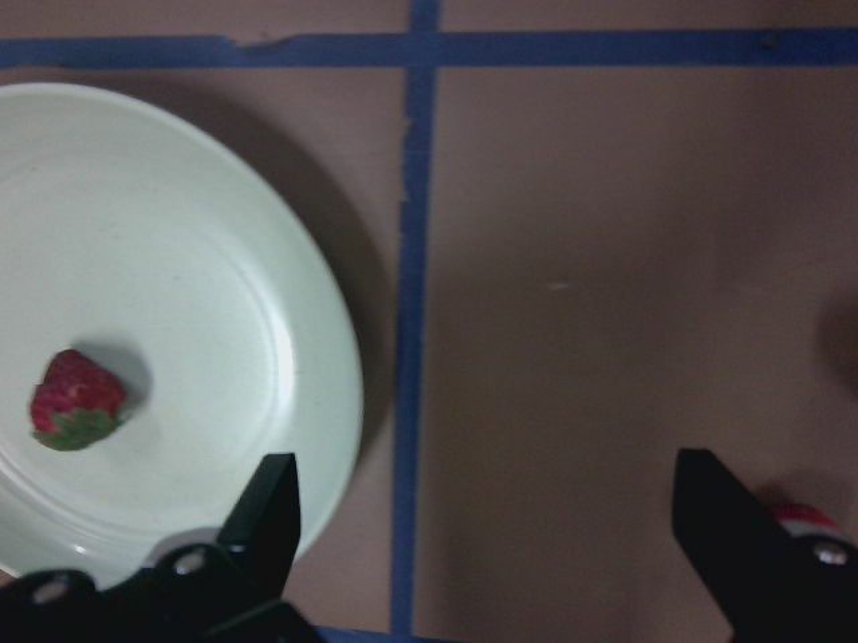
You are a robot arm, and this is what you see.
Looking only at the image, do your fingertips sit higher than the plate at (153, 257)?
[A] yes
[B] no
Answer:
B
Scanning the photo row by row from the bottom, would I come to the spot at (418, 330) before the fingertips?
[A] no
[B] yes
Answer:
A
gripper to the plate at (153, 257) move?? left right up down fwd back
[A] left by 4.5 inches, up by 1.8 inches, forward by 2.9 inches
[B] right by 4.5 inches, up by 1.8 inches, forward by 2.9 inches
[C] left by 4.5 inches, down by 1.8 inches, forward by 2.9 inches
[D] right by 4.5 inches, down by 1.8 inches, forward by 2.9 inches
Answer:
A
